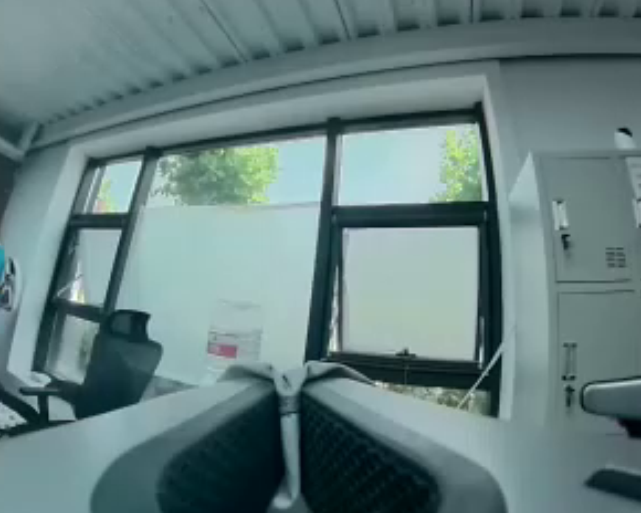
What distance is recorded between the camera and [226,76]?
7.669ft

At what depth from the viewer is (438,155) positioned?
2214 mm

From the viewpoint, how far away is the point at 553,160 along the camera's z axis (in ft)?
3.739

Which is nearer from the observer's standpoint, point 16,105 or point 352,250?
point 352,250

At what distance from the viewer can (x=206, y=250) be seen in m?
2.574

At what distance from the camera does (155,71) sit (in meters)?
2.414

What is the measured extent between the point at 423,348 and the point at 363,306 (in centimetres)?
45.1

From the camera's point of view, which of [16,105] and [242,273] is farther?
[16,105]

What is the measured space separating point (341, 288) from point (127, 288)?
1.925 metres

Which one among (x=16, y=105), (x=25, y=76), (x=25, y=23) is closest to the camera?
(x=25, y=23)

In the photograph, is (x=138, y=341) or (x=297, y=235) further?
(x=297, y=235)

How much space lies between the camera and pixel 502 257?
176.9 centimetres

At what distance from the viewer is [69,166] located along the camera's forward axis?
3154 mm

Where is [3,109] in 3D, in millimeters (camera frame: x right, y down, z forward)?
(-3851, -1708, 2785)

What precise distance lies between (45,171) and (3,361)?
2253mm

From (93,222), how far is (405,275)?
3.162 metres

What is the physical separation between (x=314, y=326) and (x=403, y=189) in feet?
3.572

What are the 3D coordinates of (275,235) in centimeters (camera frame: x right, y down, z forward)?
(-33.1, -15.2, 242.2)

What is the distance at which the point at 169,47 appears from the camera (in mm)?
2140

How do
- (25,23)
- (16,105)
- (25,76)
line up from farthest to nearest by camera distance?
(16,105) → (25,76) → (25,23)

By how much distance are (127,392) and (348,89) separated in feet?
7.855

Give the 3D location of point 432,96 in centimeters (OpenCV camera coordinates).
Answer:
(78.4, -108.0, 209.1)

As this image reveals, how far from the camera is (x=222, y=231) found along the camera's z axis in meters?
2.576
